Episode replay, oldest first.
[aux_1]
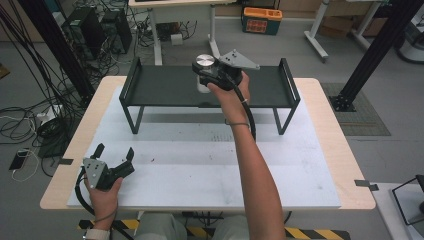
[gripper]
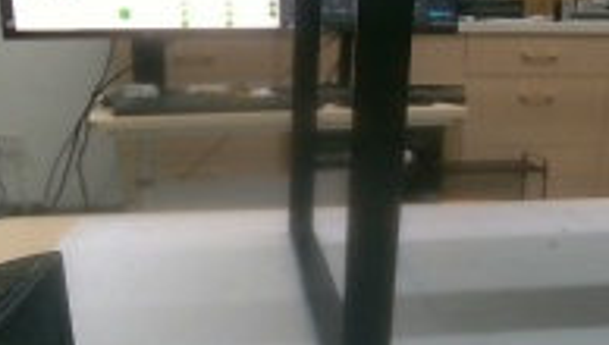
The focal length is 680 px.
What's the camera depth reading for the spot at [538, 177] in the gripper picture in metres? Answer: Roughly 2.48 meters
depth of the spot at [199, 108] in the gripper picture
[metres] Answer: Roughly 1.45 meters
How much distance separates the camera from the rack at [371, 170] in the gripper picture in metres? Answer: Roughly 0.36 meters
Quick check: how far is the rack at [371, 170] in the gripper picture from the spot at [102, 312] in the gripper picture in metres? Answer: Roughly 0.30 meters
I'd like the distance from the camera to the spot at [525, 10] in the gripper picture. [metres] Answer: Roughly 2.50 meters
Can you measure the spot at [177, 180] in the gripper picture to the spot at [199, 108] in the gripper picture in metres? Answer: Roughly 0.83 meters
